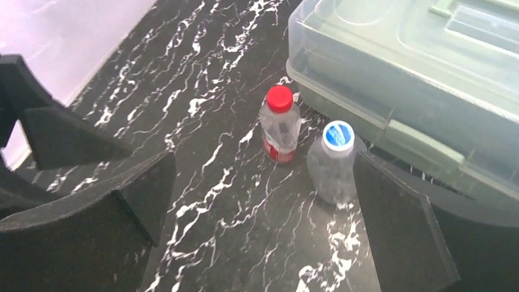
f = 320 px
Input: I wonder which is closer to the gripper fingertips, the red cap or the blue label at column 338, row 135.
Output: The blue label.
